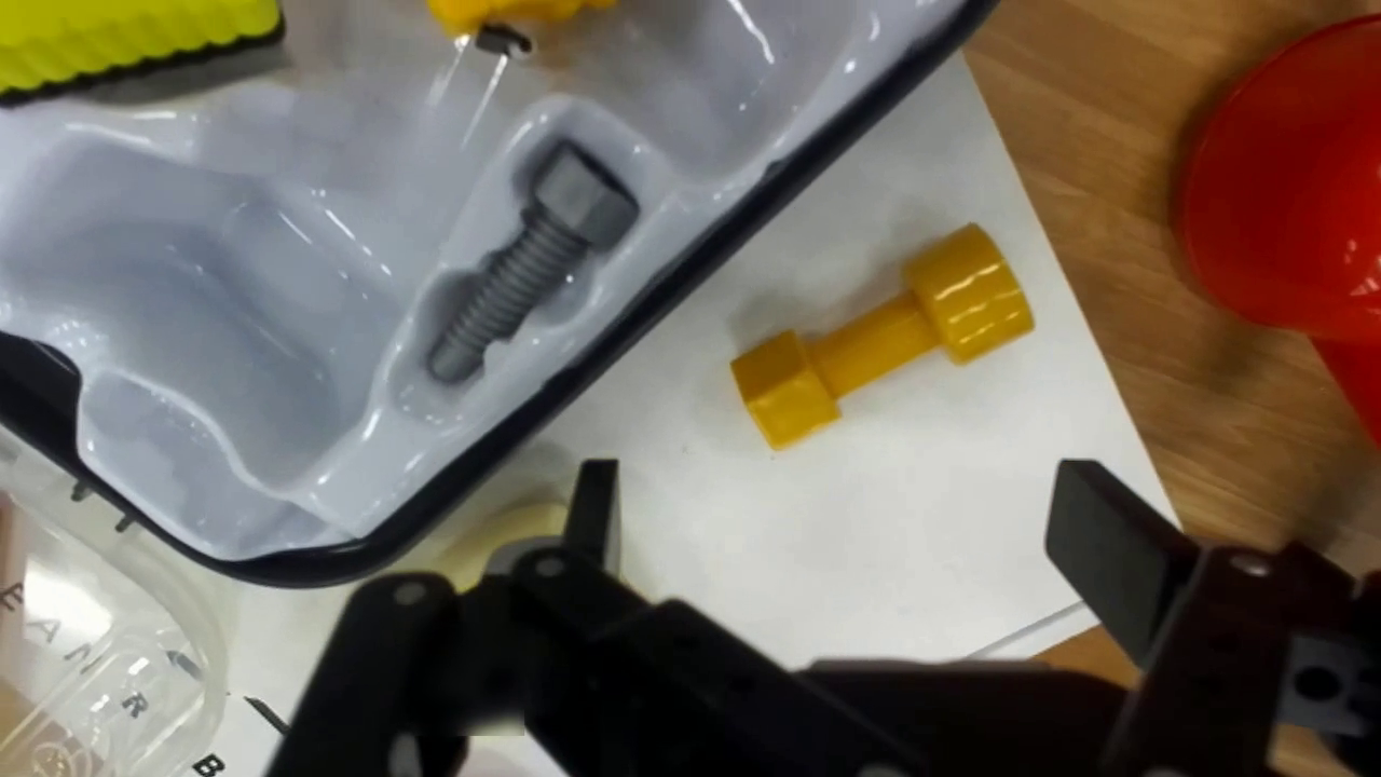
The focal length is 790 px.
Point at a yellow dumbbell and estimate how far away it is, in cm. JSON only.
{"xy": [961, 309], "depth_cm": 17.8}
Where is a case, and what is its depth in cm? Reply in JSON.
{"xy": [256, 222], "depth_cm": 18.3}
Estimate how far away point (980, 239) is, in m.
0.178
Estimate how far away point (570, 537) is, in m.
0.127
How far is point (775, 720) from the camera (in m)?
0.078
